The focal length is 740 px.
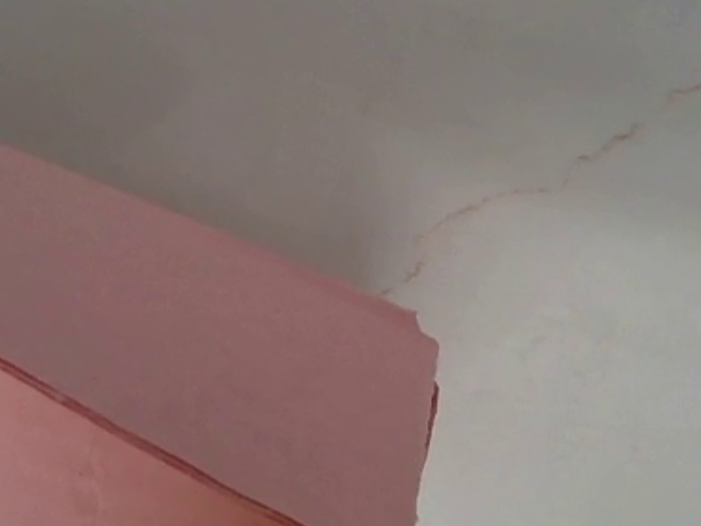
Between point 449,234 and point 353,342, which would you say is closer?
point 353,342

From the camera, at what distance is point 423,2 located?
192 mm

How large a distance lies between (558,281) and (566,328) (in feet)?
0.04

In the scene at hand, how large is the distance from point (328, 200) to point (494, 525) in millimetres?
97

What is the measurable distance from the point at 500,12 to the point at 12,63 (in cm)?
12.6

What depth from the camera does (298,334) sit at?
0.09 m

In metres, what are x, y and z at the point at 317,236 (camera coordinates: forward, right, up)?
(0.194, -0.009, 0.007)

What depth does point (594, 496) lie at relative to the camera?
19.3 centimetres

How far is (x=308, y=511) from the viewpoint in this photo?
6.5 cm

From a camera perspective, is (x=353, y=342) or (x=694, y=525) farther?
(x=694, y=525)

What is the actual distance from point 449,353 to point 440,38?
81mm

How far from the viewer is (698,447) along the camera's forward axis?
7.58 inches

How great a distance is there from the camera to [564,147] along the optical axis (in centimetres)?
19.2

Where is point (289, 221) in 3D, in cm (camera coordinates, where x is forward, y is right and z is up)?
(19.4, -1.6, 1.1)

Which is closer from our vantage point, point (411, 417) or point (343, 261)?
point (411, 417)

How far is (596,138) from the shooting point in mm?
192

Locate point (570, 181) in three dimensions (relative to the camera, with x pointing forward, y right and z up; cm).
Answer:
(19.2, 5.7, 2.1)

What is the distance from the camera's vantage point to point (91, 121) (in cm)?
19.4

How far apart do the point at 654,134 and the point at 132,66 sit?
0.14 meters

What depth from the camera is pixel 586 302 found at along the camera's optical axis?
0.631 feet

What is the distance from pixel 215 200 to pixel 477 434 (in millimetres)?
92
